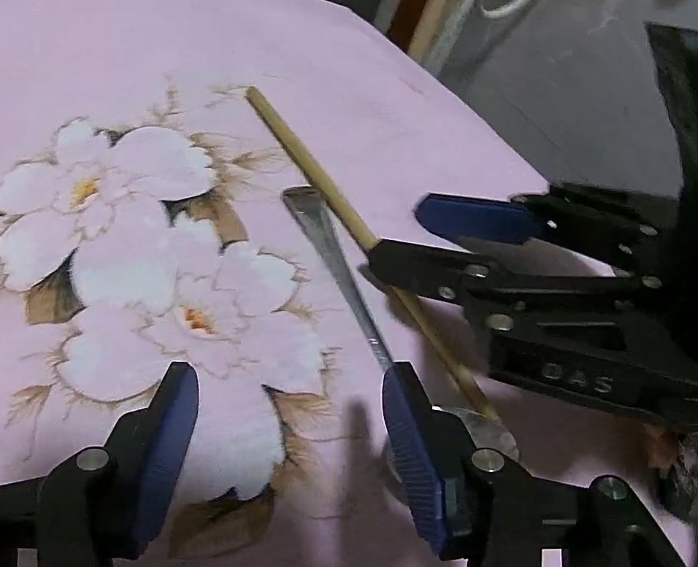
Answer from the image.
<question>Along the viewing direction, how far away is the surface at (x=183, y=493)? Use inches. Tell me briefly.</question>
<answer>Roughly 4.2 in from the viewpoint.</answer>
<question>What's the range from the camera to the surface at (x=519, y=199)? Use inches. Tell me briefly.</question>
<answer>Somewhere near 7.5 in.</answer>
<question>How far apart are the surface at (x=519, y=199) and the surface at (x=64, y=190) in real space, point to point? Use inches. Tell me briefly.</question>
<answer>Just about 7.7 in.</answer>
